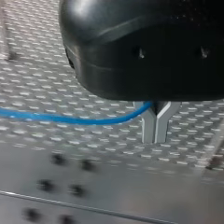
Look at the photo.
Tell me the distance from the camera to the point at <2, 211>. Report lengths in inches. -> ~9.8 inches
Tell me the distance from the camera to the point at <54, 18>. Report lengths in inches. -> ~19.7 inches
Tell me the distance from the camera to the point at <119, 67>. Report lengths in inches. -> ~3.3 inches
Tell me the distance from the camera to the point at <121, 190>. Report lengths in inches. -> ~10.7 inches
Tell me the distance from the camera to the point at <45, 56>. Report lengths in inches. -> ~16.5 inches
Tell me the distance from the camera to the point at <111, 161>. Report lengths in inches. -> ~11.6 inches
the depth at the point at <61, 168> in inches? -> ~11.2 inches
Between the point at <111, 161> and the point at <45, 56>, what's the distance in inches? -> ~8.0 inches
